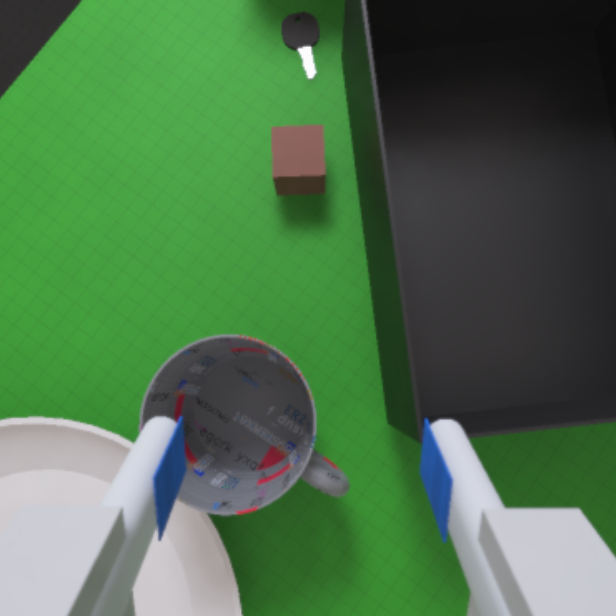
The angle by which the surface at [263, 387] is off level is 0 deg.
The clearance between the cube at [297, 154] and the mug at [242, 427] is 0.102 metres.
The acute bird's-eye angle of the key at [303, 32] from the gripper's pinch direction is 78 deg.
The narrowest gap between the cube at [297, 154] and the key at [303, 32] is 0.048 metres.
